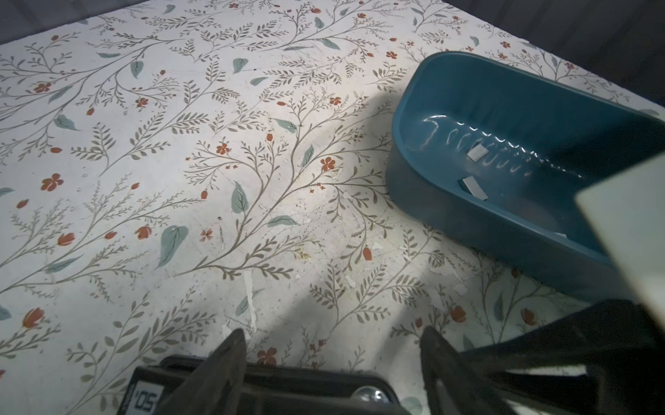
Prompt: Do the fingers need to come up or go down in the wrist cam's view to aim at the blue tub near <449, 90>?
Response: Up.

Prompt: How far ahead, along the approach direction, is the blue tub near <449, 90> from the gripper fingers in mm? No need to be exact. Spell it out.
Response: Two hundred eleven millimetres.

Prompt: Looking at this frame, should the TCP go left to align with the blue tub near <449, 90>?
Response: No.

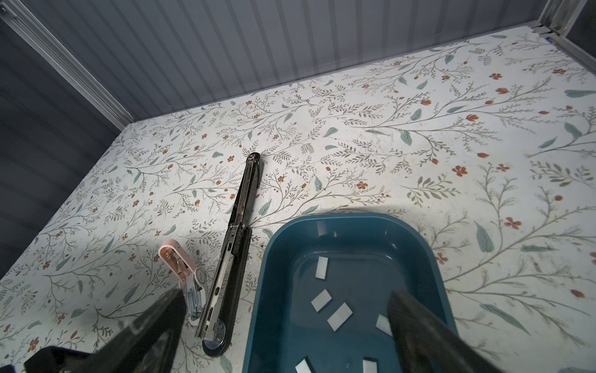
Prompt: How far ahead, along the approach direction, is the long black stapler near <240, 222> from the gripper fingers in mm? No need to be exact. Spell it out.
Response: One hundred ninety-nine millimetres.

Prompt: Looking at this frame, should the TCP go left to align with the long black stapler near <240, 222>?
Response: Yes.

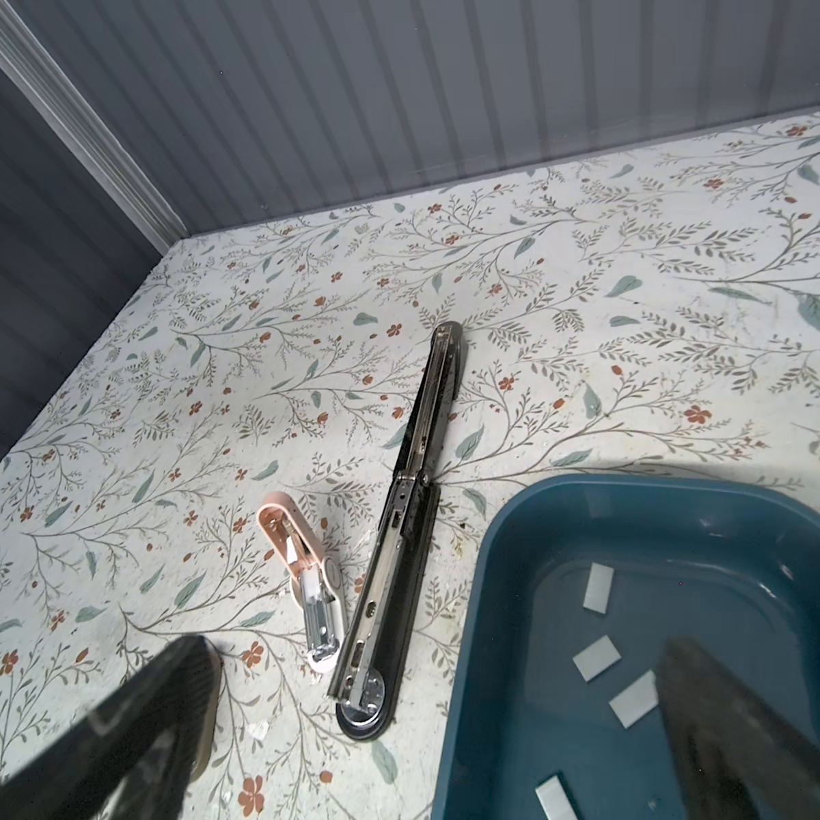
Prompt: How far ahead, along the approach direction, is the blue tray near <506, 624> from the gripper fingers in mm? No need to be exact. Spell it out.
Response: One hundred eleven millimetres.

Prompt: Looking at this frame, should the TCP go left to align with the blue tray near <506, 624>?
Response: No.

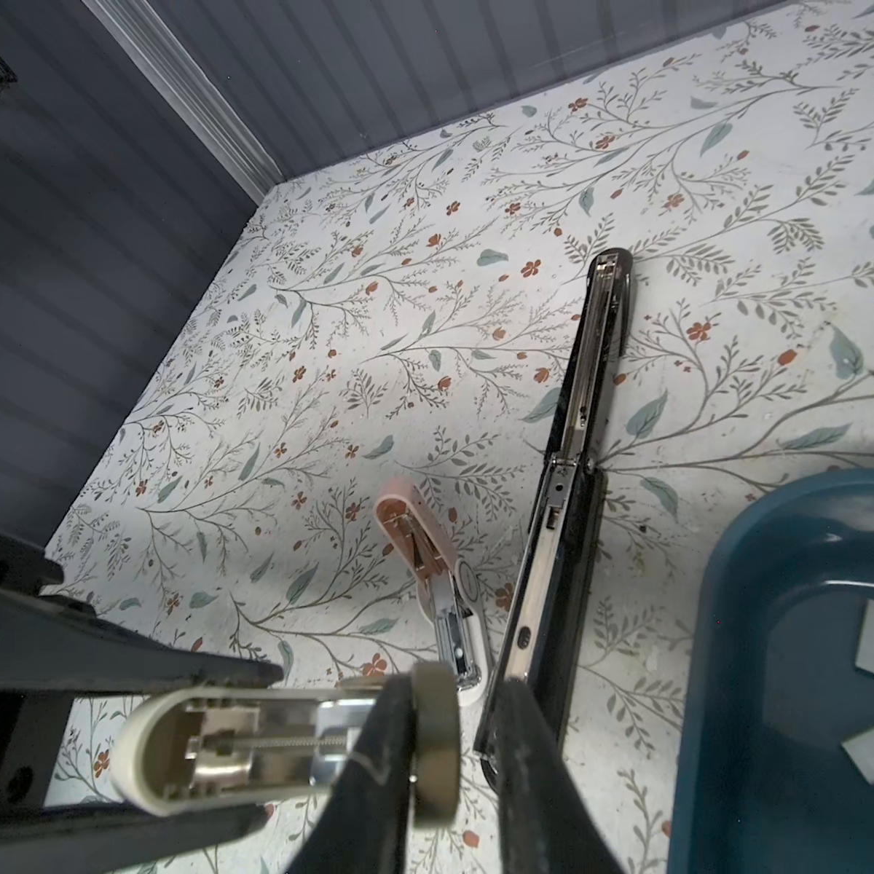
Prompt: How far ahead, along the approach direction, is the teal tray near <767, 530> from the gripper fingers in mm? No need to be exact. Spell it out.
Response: Seventy-six millimetres.

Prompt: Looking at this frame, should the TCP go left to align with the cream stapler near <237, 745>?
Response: Yes.

